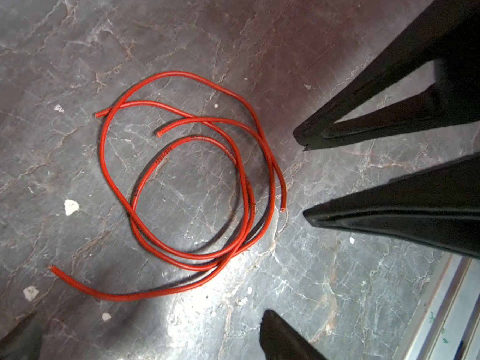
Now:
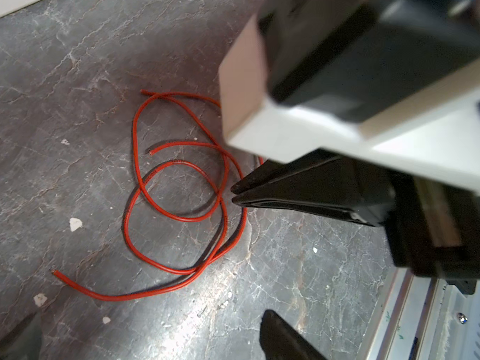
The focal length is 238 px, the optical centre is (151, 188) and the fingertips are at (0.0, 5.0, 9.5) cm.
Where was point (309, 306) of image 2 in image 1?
[341, 304]
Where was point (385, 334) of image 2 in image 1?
[427, 337]
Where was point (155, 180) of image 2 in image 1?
[166, 155]
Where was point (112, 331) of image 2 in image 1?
[112, 329]
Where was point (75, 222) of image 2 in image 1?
[70, 205]
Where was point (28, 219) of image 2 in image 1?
[16, 201]
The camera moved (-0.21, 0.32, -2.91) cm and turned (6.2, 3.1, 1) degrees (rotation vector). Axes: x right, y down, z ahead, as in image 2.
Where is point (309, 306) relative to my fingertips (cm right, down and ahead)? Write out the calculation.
In image 1: (341, 304)
Lens distortion: small
Without the rotation = (341, 304) rotated by (-6.2, -3.1, -1) degrees = (333, 329)
Shift in x = 333 - 309 = 24 px
Pixels from centre = 333 - 151 = 182 px
Depth = (focal length * move right - pixels from centre * move ahead) / shift = (238 * (-0.21) - 182 * (-2.91)) / 24 = (-49.98 - (-529.62)) / 24 = 479.64 / 24 = 20.0 cm
Right of the camera: about 13.3 cm
Down from the camera: about 9.3 cm
Offset = (right, down, depth) - fingertips = (13.3, 9.3, 20.0) - (0.0, 5.0, 9.5) = (13.3, 4.3, 10.5) cm
Between the fingers? no
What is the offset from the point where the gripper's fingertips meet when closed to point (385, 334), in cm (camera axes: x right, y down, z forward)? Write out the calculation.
In image 1: (427, 337)
Lens distortion: small
Without the rotation = (427, 337) rotated by (-6.2, -3.1, -1) degrees = (420, 360)
Shift in x = 420 - 385 = 35 px
Pixels from centre = 420 - 151 = 269 px
Depth = (focal length * move right - pixels from centre * move ahead) / shift = (238 * (-0.21) - 269 * (-2.91)) / 35 = (-49.98 - (-782.79)) / 35 = 732.81 / 35 = 20.9 cm
Right of the camera: about 20.6 cm
Down from the camera: about 12.0 cm
Offset = (right, down, depth) - fingertips = (20.6, 12.0, 20.9) - (0.0, 5.0, 9.5) = (20.6, 7.0, 11.4) cm
Between the fingers? no
